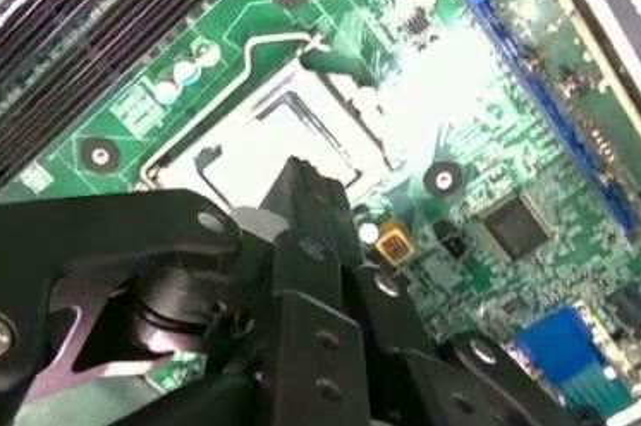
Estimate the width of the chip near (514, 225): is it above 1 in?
no

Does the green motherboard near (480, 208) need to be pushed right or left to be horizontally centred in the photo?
left

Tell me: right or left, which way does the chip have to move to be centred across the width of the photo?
left

